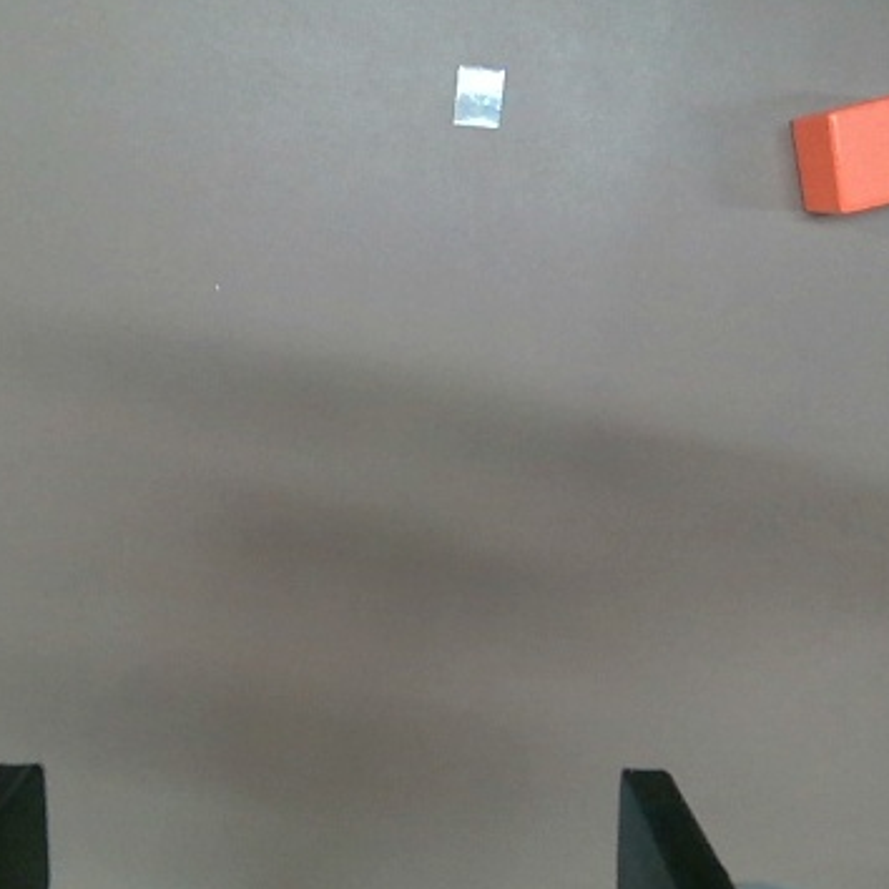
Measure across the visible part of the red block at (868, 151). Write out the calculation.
Real size ~ 4.9 cm
Opposite edges: (857, 103), (881, 203)
Apparent size = sqrt((881 - 857)**2 + (203 - 103)**2) = 103 px
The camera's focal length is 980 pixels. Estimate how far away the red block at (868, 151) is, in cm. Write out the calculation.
Depth = focal length * real size / apparent size = 980 * 4.9 / 103 = 46.6 cm
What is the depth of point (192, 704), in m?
0.592
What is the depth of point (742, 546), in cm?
56.0
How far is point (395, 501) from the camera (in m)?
0.558
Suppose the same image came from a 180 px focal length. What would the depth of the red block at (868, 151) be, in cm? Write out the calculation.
Depth = focal length * real size / apparent size = 180 * 4.9 / 103 = 8.6 cm
